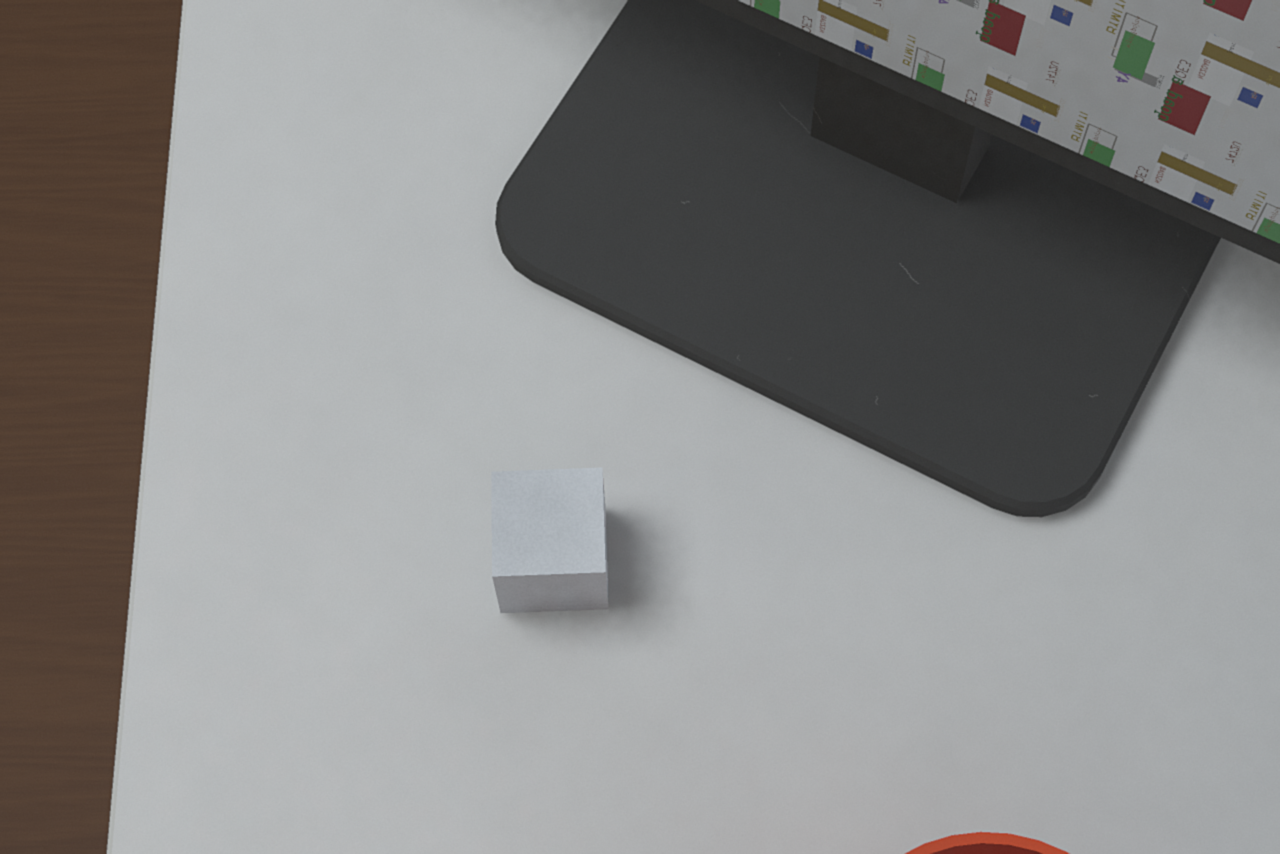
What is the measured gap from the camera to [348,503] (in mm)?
675

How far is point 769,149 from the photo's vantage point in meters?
0.715

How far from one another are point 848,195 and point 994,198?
0.049 m

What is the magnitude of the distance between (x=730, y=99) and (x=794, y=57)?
0.028 metres

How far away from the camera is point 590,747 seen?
64.2 centimetres

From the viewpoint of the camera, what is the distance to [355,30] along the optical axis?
2.456 feet

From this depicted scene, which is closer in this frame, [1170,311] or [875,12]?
[875,12]

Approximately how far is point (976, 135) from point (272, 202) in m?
0.239

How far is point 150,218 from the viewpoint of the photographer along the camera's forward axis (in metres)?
1.712

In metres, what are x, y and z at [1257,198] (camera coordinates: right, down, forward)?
(0.176, -0.065, 0.601)

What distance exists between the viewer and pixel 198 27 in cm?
75.0

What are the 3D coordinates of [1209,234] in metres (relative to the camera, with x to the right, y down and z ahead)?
(0.189, -0.064, 0.699)

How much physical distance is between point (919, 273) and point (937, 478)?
0.071m

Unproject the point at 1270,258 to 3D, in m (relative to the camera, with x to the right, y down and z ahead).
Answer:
(0.187, -0.050, 0.623)

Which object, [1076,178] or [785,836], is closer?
[785,836]

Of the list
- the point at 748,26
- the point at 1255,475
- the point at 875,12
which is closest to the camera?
the point at 875,12

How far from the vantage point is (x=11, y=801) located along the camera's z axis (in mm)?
1518

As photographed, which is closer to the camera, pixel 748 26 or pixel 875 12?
pixel 875 12

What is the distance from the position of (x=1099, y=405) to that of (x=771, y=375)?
10.5 centimetres

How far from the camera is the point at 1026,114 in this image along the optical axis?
2.047ft

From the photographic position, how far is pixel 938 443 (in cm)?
67.0

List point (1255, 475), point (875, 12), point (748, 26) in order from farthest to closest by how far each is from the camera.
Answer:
point (748, 26) → point (1255, 475) → point (875, 12)

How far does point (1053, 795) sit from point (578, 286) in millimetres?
222
